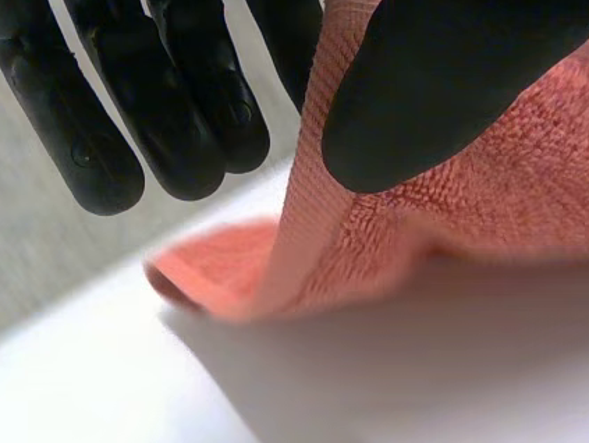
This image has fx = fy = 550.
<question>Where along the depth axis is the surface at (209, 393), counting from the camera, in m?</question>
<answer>0.309m</answer>
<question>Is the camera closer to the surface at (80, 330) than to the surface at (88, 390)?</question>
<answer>no</answer>
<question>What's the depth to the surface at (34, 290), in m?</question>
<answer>0.597m</answer>
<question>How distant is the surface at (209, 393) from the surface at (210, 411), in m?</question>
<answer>0.016m</answer>
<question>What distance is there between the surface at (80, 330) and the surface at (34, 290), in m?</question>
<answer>0.142m</answer>
